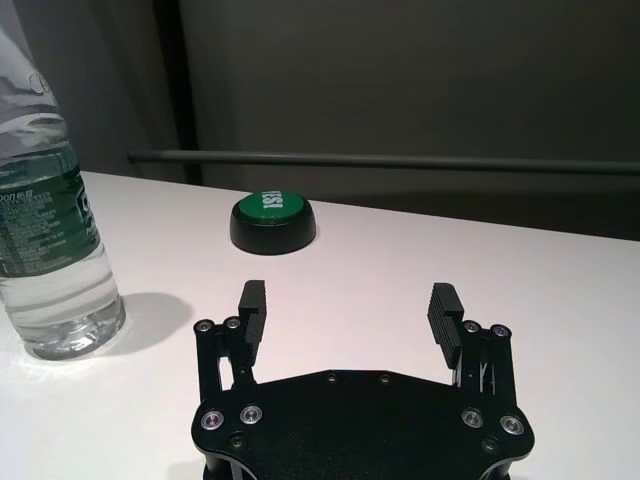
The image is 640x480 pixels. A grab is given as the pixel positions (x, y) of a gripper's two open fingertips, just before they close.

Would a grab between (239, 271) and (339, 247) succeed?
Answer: No

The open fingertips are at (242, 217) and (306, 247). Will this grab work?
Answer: Yes

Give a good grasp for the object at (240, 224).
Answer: [[225, 233], [320, 226]]

